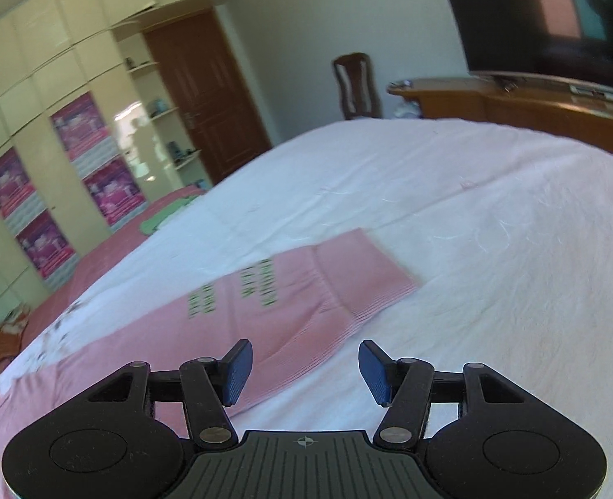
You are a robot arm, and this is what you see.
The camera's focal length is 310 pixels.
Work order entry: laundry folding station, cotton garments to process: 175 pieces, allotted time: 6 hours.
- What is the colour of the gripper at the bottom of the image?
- Black
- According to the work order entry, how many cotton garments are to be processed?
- 175 pieces
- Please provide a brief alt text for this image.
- Pink garment on a white sheet before a black gripper
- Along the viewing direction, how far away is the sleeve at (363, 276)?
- 213 mm
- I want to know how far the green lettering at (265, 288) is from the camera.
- 241 mm
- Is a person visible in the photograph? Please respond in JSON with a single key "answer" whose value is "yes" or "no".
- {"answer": "no"}
